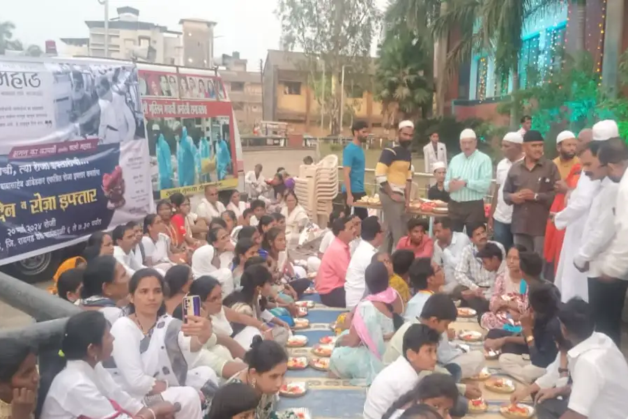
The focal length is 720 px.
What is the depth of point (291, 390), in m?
4.598
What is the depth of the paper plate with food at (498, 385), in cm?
484.4
